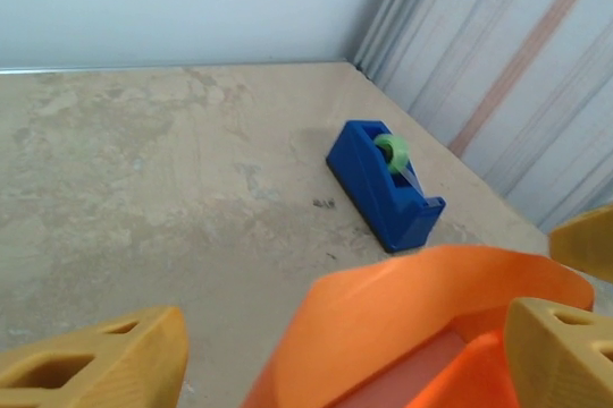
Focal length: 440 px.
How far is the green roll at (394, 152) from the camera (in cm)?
50.6
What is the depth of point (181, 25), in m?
0.62
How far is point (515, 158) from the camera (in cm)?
74.9
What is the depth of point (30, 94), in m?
0.43
